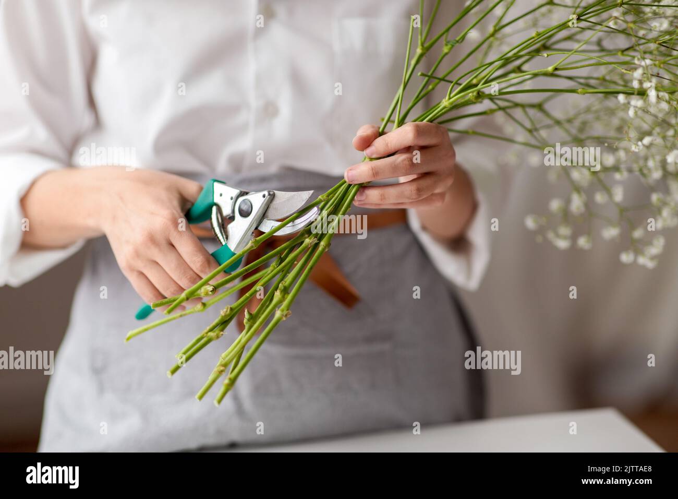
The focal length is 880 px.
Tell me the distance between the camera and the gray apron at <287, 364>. 96.0 cm.
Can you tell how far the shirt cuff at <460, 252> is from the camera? 104.0 cm.
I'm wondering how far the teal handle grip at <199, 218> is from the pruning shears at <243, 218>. 5.6 cm.
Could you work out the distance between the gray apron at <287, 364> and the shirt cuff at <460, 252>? 24.9 cm.
